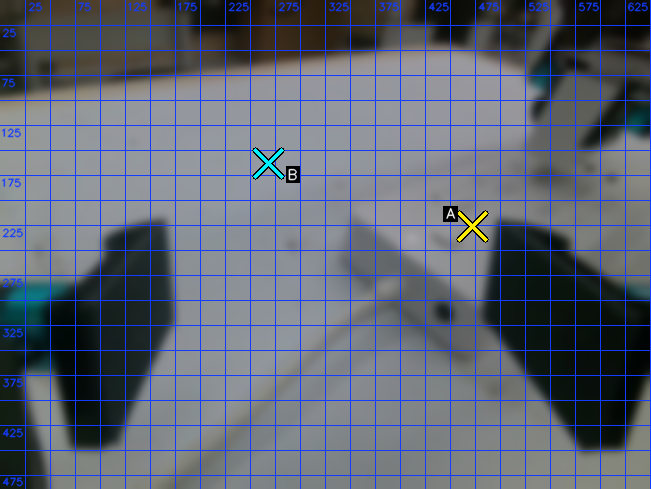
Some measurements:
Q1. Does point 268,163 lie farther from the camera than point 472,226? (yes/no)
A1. Yes

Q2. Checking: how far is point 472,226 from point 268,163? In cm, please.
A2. 14.9 centimetres

